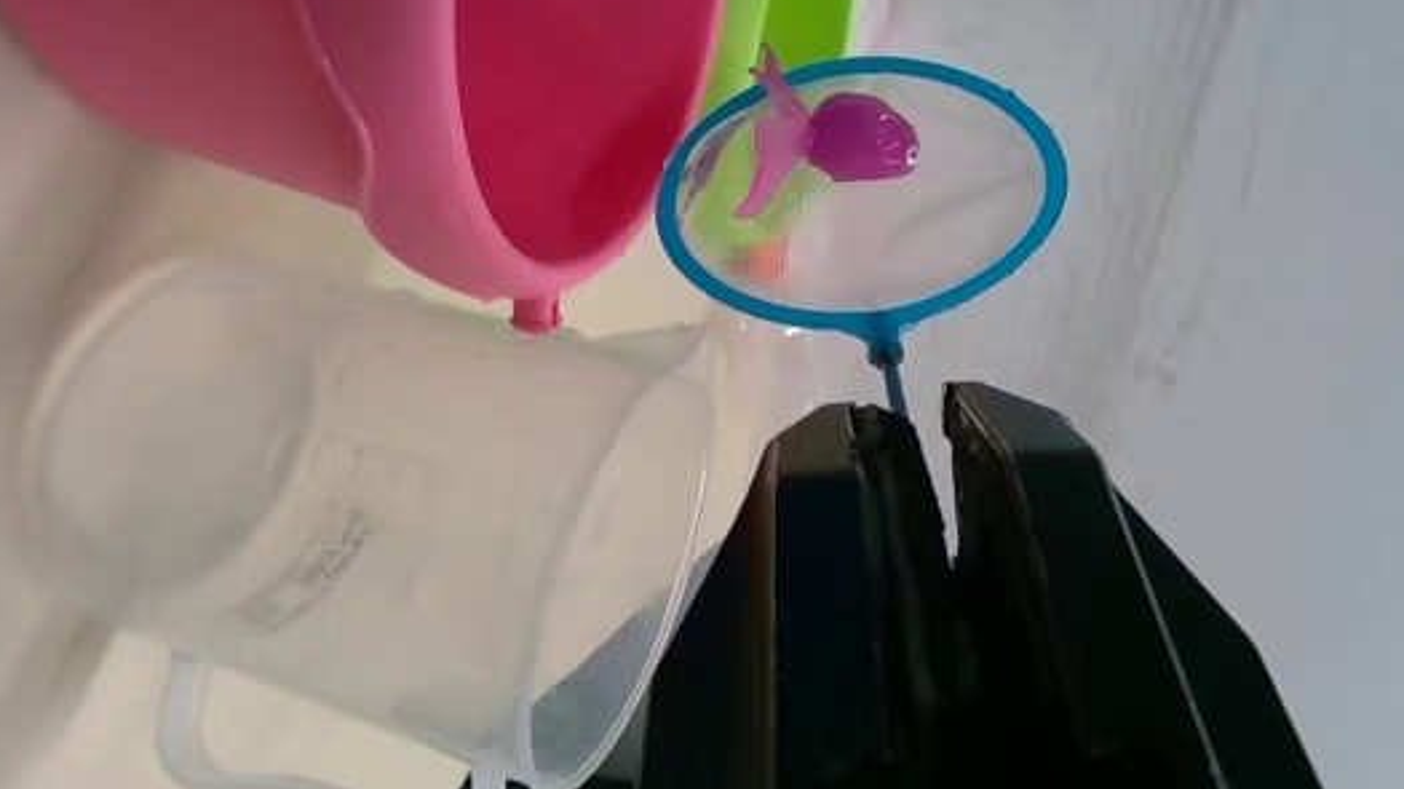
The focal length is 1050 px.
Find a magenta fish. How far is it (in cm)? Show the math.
Pixel: (841, 137)
Endpoints: (756, 132), (918, 151)
Size in pixels = √((918 − 756)² + (151 − 132)²) = 163 px
Real size ≈ 3.0 cm
Depth = focal length × real size ÷ size in pixels = 1050 × 3.0 ÷ 163 = 19.3 cm
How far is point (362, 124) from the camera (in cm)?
14.5
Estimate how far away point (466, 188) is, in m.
0.15
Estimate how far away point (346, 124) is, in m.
0.15
